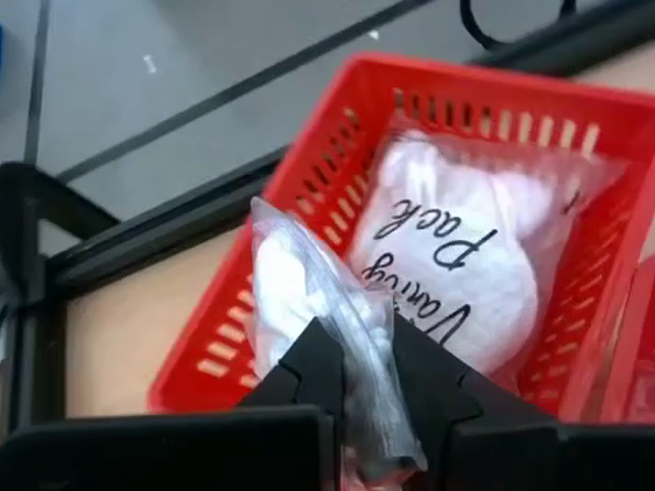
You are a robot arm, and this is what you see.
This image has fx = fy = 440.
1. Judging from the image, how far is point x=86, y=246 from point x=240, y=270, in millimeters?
That's roughly 129 mm.
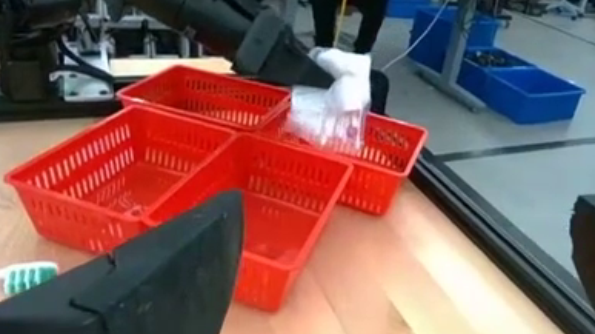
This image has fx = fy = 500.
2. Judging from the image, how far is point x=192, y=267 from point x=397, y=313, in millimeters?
That's roughly 318 mm.
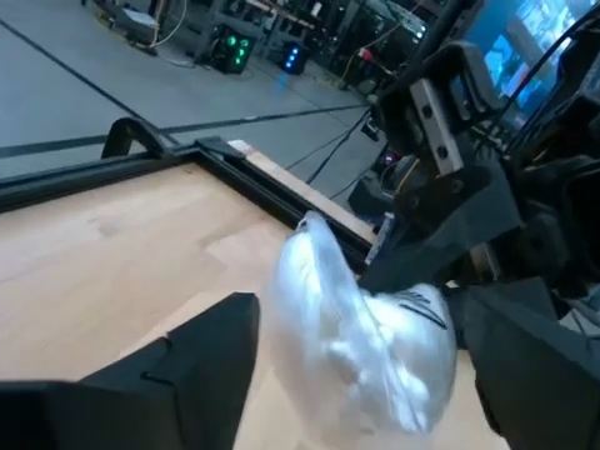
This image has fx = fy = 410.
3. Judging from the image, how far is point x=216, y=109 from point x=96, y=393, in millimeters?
That's roughly 3650 mm.
